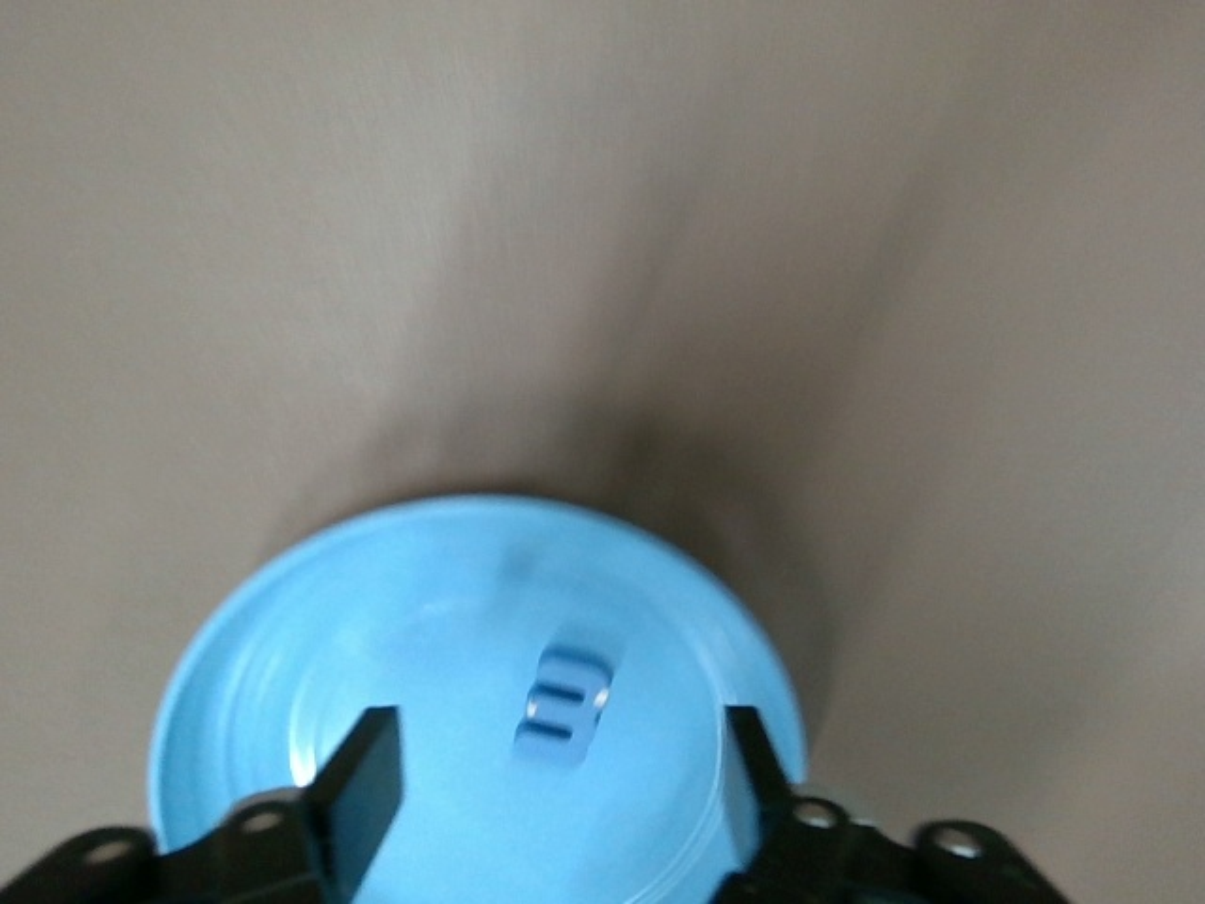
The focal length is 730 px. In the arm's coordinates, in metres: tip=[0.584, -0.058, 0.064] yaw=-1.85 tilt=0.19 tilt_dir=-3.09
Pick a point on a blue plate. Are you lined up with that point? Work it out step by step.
Blue plate: at (562, 660)
Going straight down, the gripper lands at: (561, 608)
Gap right in the image ~ -0.001 m
Gap up in the image ~ -0.018 m
Image right, in the arm's axes = (cos(yaw), sin(yaw)) = (cos(-1.85), sin(-1.85)) = (-0.276, -0.961)
Image up, in the arm's axes = (-sin(yaw), cos(yaw)) = (0.961, -0.276)
Move = gap right * image right + gap up * image up = -0.001 * (-0.276, -0.961) + (-0.018) * (0.961, -0.276) = (-0.017, 0.006) m
Goal = tip + move = (0.584, -0.058) + (-0.017, 0.006) = (0.567, -0.052) m
Length of the move = sqrt((-0.017)**2 + 0.006**2) = 0.018 m
Lined up (within 0.02 m)? 0.018 < 0.02, so yes
